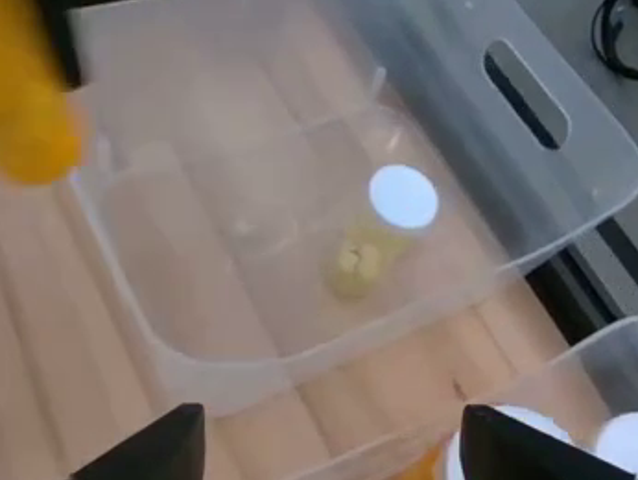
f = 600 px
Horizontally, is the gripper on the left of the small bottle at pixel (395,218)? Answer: yes
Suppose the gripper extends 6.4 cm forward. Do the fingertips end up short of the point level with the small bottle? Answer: yes
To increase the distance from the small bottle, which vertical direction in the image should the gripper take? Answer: down
